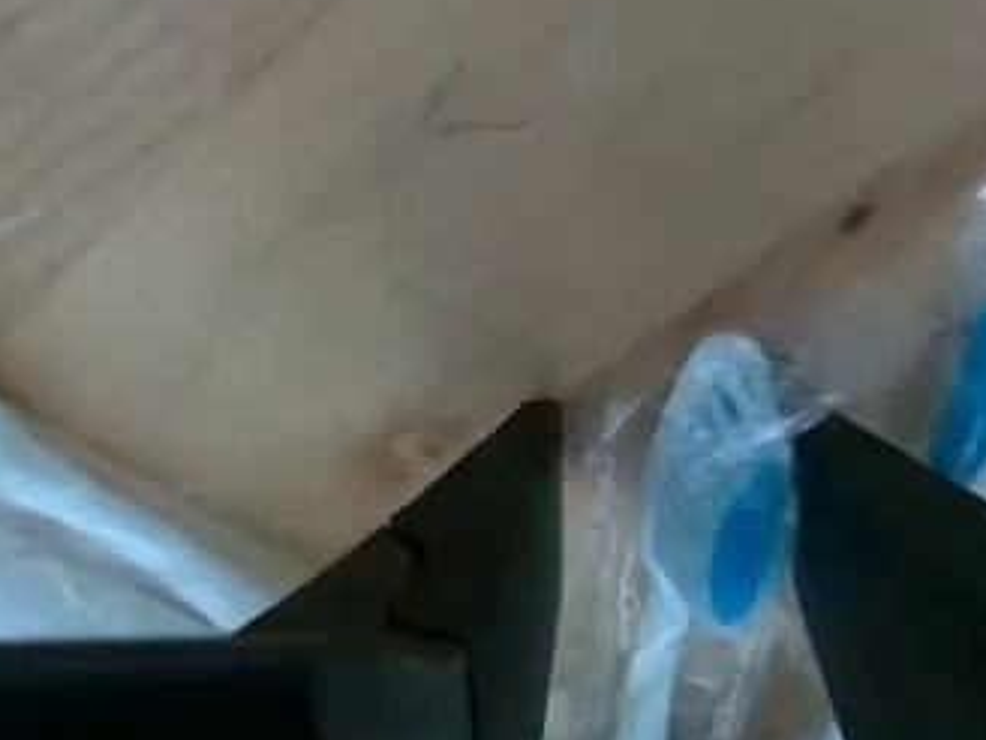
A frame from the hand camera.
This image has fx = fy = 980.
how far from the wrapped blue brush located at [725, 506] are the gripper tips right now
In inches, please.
0.4 inches
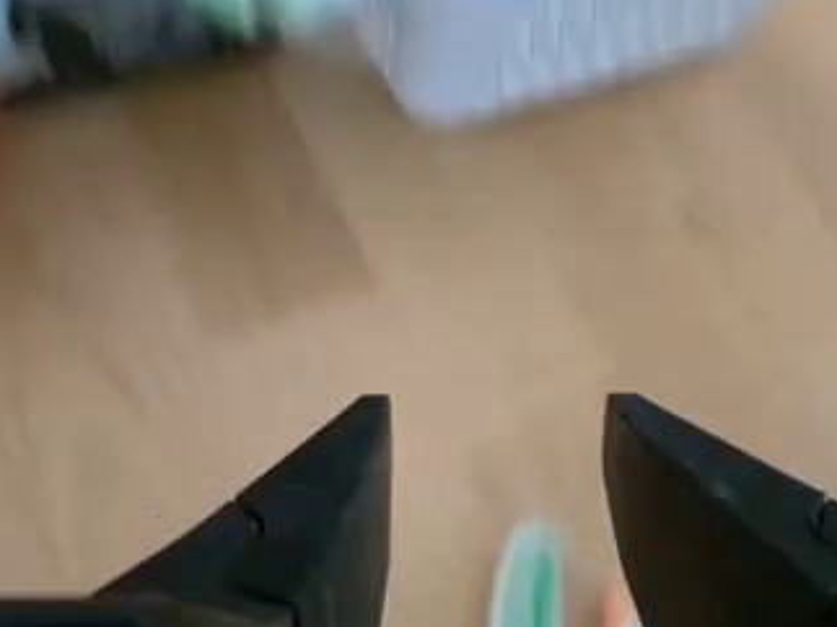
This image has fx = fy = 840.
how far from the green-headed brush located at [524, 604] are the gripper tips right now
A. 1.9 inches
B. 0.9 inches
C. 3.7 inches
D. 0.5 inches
C
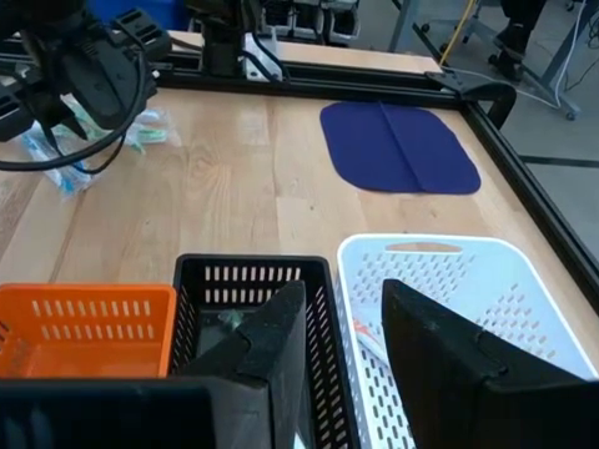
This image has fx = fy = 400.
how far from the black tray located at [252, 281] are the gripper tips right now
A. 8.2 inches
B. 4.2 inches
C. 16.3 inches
A
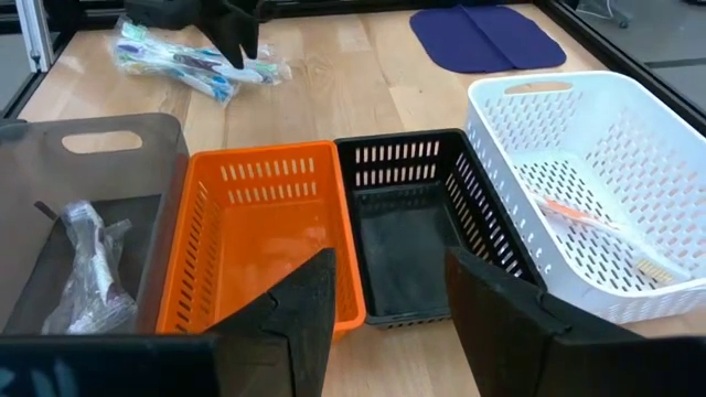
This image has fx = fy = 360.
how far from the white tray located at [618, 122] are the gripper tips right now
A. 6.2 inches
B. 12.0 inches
B
